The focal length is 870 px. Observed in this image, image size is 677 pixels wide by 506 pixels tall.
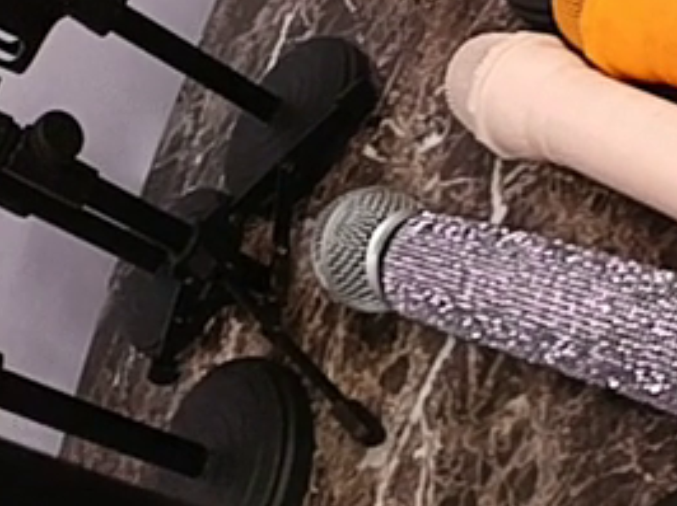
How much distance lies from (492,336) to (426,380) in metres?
0.065

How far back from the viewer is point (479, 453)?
296 mm

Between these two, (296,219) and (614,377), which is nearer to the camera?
(614,377)

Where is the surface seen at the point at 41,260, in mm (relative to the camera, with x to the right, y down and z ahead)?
(-224, 3, 636)

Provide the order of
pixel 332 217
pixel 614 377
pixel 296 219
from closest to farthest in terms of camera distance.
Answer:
pixel 614 377 → pixel 332 217 → pixel 296 219

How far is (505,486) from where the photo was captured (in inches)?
11.07

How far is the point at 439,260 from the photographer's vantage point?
291 millimetres

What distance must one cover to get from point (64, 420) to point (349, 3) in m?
0.313

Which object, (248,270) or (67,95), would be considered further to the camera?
(67,95)

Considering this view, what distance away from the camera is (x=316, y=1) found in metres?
0.570

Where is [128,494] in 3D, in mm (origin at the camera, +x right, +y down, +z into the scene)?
(-23, 26, 90)

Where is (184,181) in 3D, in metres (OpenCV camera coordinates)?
(-0.108, -0.050, 0.605)

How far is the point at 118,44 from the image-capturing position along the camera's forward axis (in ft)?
2.318

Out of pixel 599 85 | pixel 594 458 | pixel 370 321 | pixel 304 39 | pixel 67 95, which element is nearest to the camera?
pixel 594 458

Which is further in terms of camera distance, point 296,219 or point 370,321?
point 296,219

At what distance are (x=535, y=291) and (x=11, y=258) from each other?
0.473m

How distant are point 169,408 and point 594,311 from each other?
0.307 metres

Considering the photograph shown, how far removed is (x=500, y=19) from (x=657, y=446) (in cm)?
23.3

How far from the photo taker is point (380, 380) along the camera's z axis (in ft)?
1.162

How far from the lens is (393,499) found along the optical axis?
0.318 meters

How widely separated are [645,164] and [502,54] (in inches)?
3.03

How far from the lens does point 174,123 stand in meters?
0.673

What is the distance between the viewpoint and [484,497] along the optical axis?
28.5cm
